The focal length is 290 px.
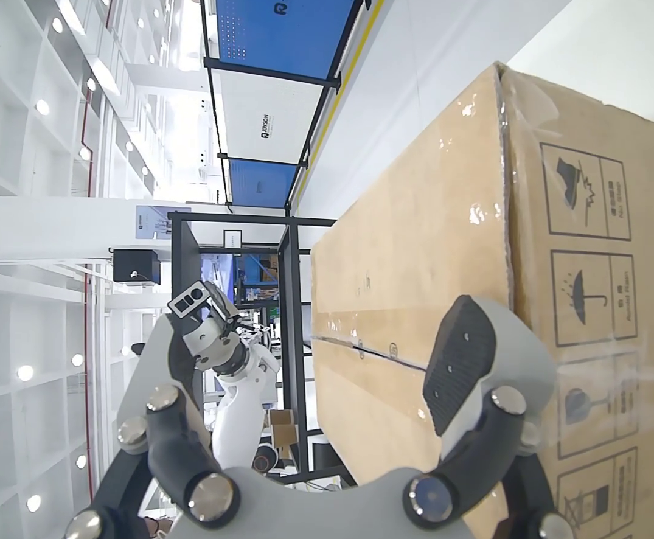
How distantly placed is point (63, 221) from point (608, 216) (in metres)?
4.276

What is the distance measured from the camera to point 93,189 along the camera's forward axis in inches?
164.97

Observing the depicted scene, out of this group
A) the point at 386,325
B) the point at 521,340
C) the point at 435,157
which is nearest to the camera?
the point at 521,340

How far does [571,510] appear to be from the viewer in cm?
9.0

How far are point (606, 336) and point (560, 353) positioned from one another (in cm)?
2.5

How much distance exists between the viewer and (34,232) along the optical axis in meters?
3.053

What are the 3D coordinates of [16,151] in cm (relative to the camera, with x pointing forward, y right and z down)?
(317.4, -353.4, -134.4)

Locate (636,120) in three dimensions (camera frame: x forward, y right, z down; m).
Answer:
(0.118, 0.138, -0.067)

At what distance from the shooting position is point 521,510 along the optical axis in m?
0.063

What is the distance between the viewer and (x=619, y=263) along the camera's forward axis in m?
0.105

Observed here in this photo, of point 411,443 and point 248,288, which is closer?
point 411,443

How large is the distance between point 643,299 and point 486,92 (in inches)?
4.10

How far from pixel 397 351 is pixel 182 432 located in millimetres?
127

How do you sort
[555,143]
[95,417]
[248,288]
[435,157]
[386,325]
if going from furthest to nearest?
[95,417]
[248,288]
[386,325]
[435,157]
[555,143]

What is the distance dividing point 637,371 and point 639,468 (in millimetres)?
40

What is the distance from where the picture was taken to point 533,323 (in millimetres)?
93

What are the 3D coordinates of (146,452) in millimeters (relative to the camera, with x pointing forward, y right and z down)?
(71, -46, 47)

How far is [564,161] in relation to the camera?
10.2 cm

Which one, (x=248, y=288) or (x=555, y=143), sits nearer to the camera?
(x=555, y=143)

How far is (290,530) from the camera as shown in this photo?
0.050 meters

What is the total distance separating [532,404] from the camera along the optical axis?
7.2 cm

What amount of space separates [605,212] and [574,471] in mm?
96

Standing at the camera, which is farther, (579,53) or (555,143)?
(579,53)
